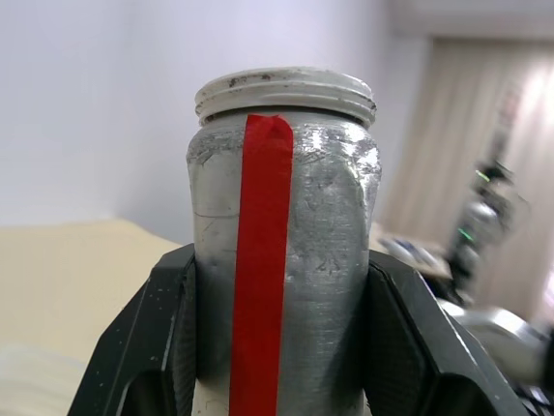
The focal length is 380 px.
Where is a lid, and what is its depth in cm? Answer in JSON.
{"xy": [308, 87], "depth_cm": 7.2}
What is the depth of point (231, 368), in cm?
7.1
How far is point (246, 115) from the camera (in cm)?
7.6
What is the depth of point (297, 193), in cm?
6.9
